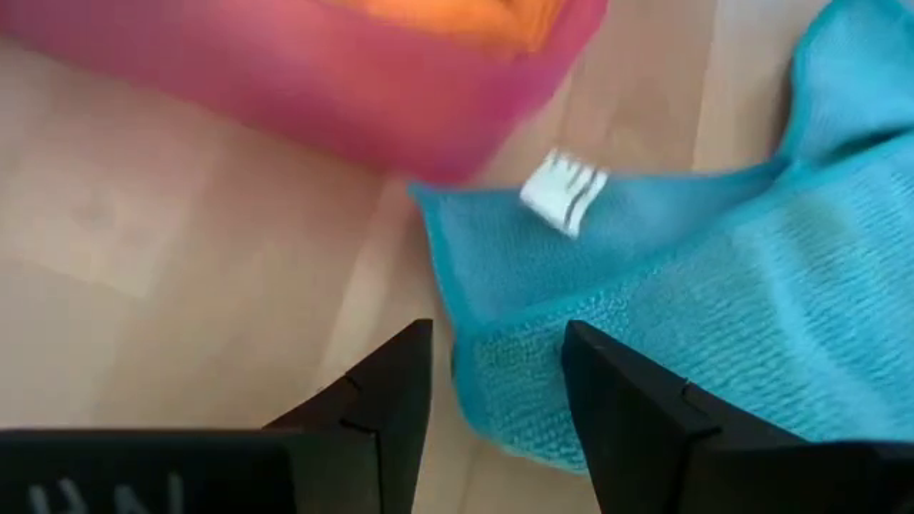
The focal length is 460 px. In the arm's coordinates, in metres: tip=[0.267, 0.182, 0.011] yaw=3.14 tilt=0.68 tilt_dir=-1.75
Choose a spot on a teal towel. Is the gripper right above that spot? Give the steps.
Teal towel: at (740, 270)
Where the gripper would land: (496, 347)
Offset right in the image ≈ 0.063 m
Offset up in the image ≈ 0.018 m
Image right, in the arm's axes = (cos(yaw), sin(yaw)) = (cos(3.14), sin(3.14)) = (-1.000, 0.002)
Image up, in the arm's axes = (-sin(yaw), cos(yaw)) = (-0.002, -1.000)
Move = offset right · image right + offset up · image up = 0.063 · (-1.000, 0.002) + 0.018 · (-0.002, -1.000) = (-0.063, -0.018) m
Goal = tip + move = (0.267, 0.182) + (-0.063, -0.018) = (0.204, 0.164) m
Length of the move = √((-0.063)² + (-0.018)²) = 0.066 m
Lined up (within 0.02 m)? 0.066 ≥ 0.02, so no
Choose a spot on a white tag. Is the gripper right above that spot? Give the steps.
White tag: at (566, 183)
Where the gripper would land: (496, 347)
Offset right in the image ≈ 0.024 m
Offset up in the image ≈ 0.049 m
Image right, in the arm's axes = (cos(yaw), sin(yaw)) = (cos(3.14), sin(3.14)) = (-1.000, 0.002)
Image up, in the arm's axes = (-sin(yaw), cos(yaw)) = (-0.002, -1.000)
Move = offset right · image right + offset up · image up = 0.024 · (-1.000, 0.002) + 0.049 · (-0.002, -1.000) = (-0.024, -0.049) m
Goal = tip + move = (0.267, 0.182) + (-0.024, -0.049) = (0.243, 0.133) m
Length of the move = √((-0.024)² + (-0.049)²) = 0.055 m
Lined up (within 0.02 m)? 0.055 ≥ 0.02, so no
